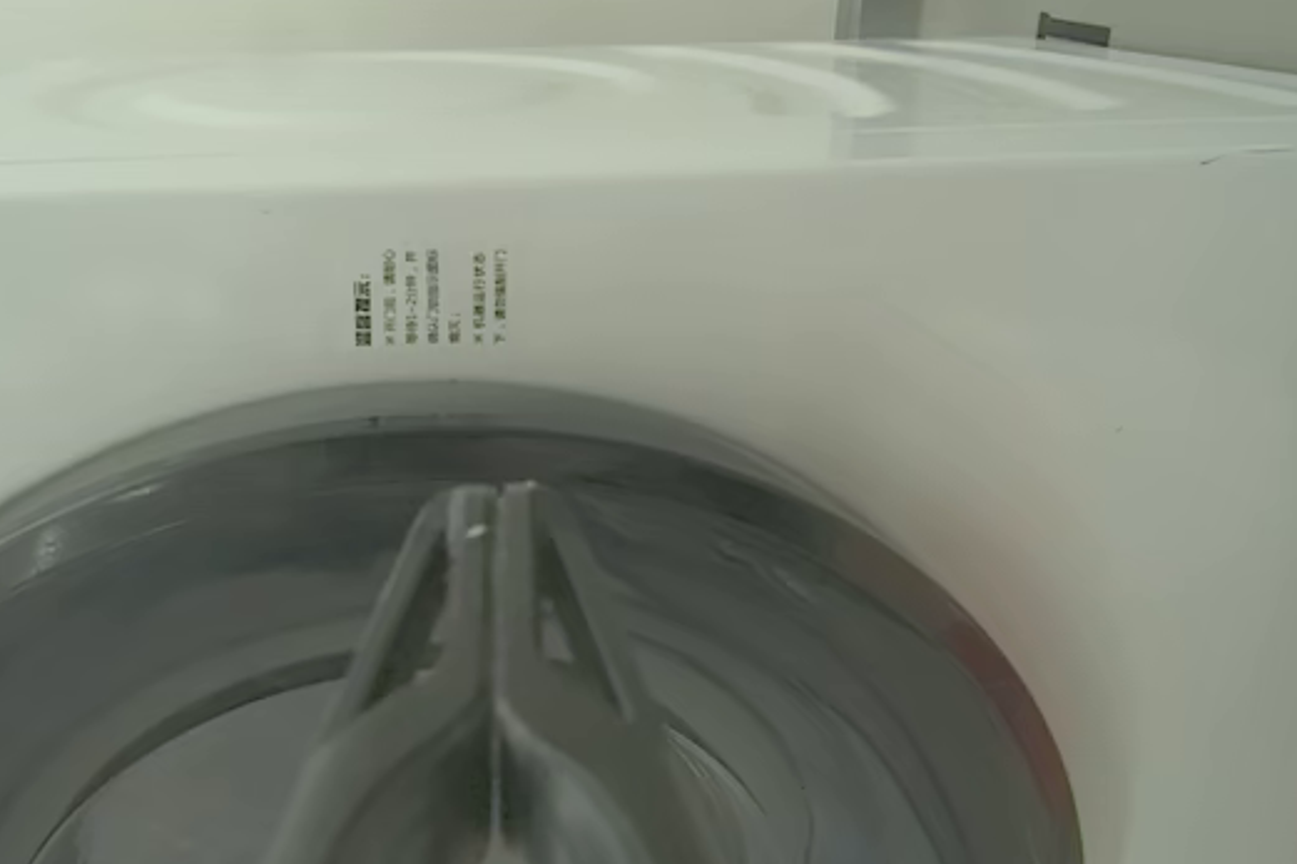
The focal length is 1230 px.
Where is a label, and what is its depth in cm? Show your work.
Position in the image: (431, 295)
Opposite edges: (347, 296), (511, 296)
Size in the image = 511 − 347 = 164 px
True size ≈ 5.2 cm
Depth = focal length × true size / size in the image = 1230 × 5.2 / 164 = 39.0 cm
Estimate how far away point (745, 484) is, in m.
0.381
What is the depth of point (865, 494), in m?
0.430
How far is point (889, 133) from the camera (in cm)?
44.4
